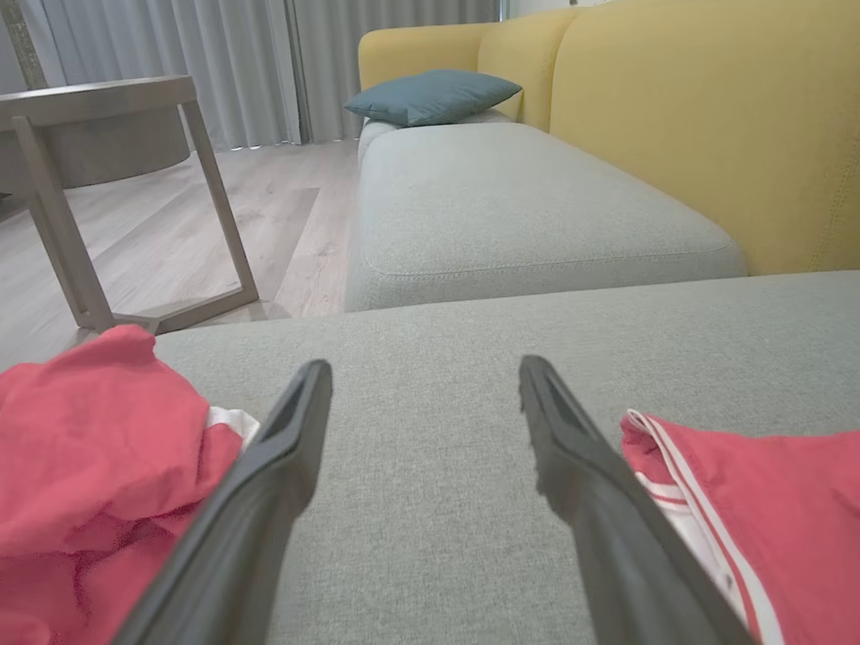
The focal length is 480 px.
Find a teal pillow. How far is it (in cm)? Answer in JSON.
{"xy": [434, 97], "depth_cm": 158.2}
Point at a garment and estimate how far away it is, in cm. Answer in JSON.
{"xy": [30, 538], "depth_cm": 17.2}
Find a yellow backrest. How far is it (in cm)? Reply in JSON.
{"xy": [815, 97], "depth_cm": 56.6}
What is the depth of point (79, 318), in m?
1.21
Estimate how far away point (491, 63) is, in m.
2.18
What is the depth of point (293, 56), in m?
3.26
